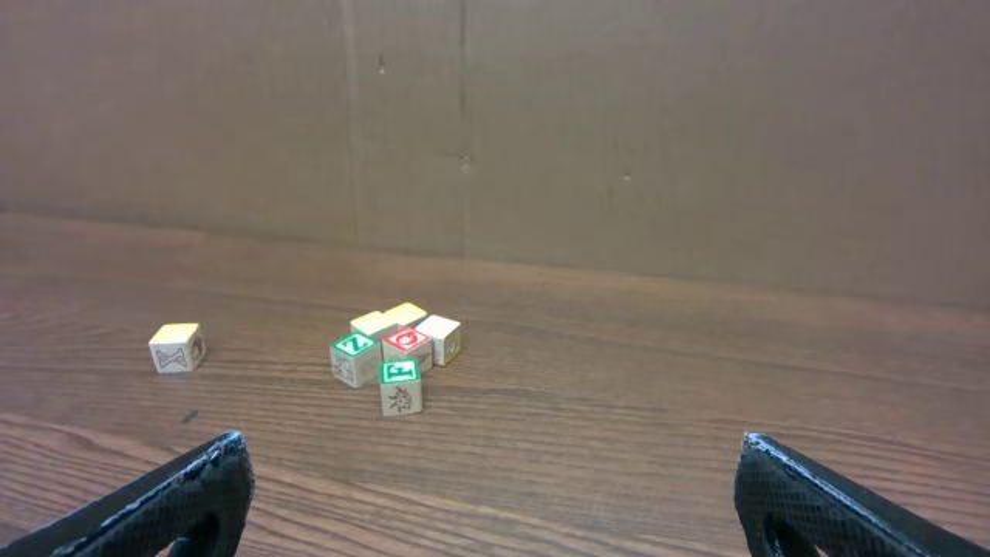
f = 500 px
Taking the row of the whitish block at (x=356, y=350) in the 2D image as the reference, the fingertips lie below it.
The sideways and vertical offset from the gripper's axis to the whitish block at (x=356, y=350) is 11.0 centimeters to the left and 15.1 centimeters down.
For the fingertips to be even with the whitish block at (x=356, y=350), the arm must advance 27.1 centimeters.
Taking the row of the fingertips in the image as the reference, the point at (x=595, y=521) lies below it.
